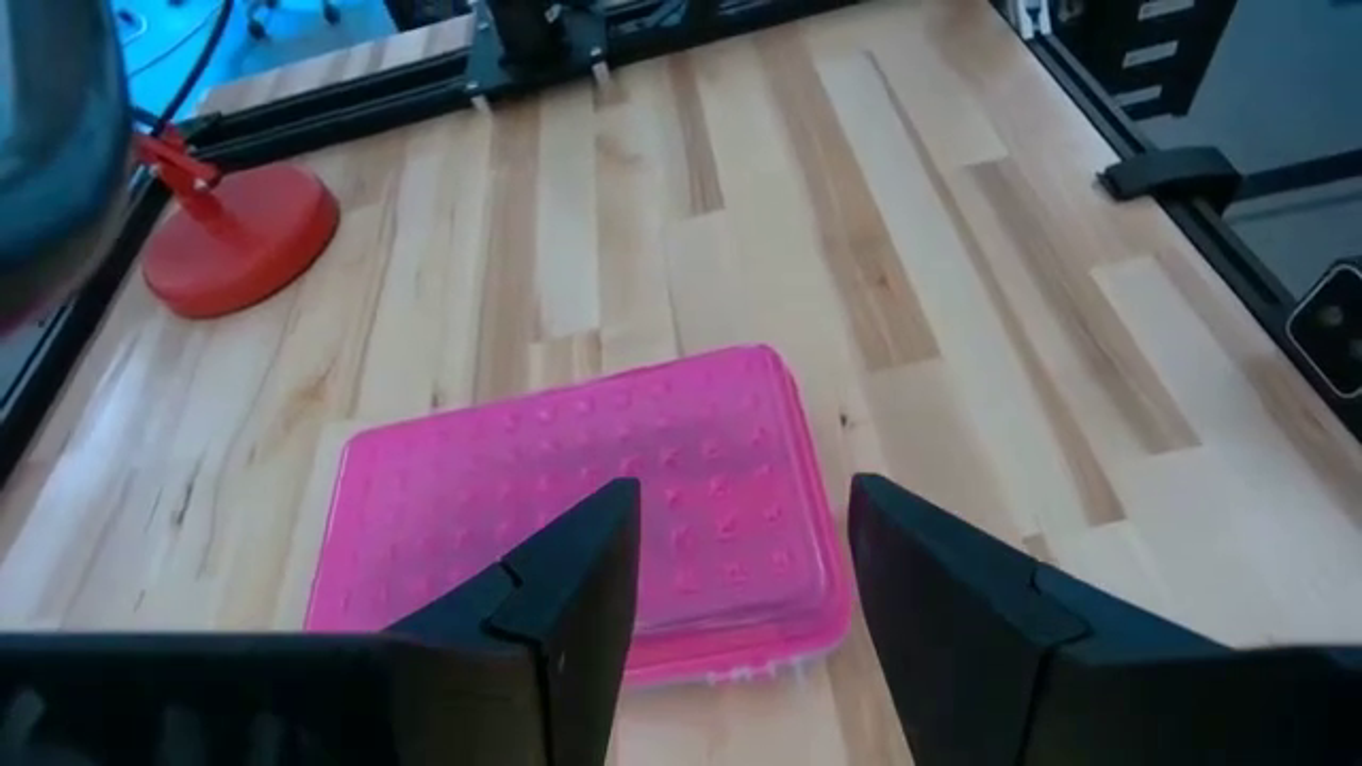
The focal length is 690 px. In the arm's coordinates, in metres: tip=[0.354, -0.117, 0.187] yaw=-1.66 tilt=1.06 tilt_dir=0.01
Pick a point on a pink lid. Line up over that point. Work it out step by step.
Pink lid: at (456, 479)
Going straight down, the gripper lands: below the image
Offset right in the image ≈ -0.133 m
Offset up in the image ≈ 0.102 m
Image right, in the arm's axes = (cos(yaw), sin(yaw)) = (cos(-1.66), sin(-1.66)) = (-0.089, -0.996)
Image up, in the arm's axes = (-sin(yaw), cos(yaw)) = (0.996, -0.089)
Move = offset right × image right + offset up × image up = -0.133 × (-0.089, -0.996) + 0.102 × (0.996, -0.089) = (0.113, 0.123) m
Goal = tip + move = (0.354, -0.117) + (0.113, 0.123) = (0.467, 0.006) m
Distance to move = √(0.113² + 0.123²) = 0.167 m
Lined up to begin with (within 0.02 m)? 0.167 ≥ 0.02, so no
